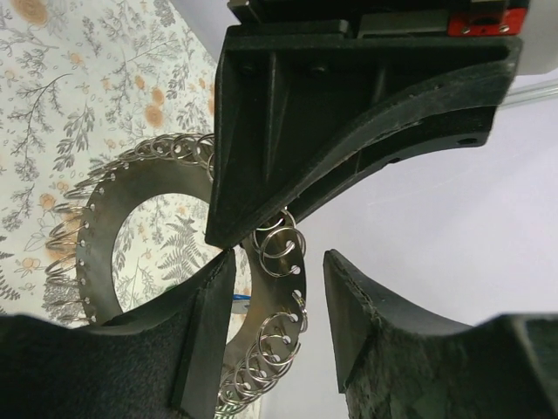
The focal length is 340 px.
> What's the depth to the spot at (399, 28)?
approximately 106 millimetres
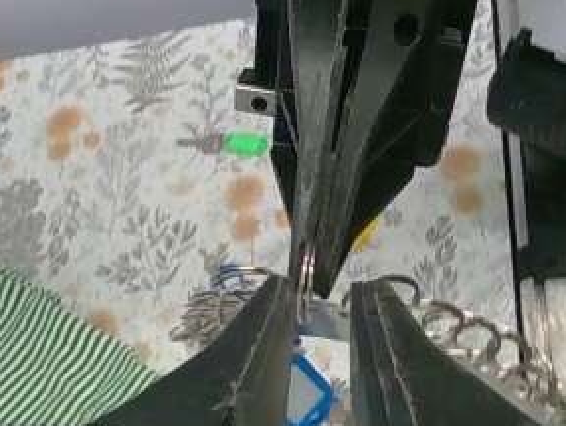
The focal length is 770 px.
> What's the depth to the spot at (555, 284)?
approximately 587 millimetres
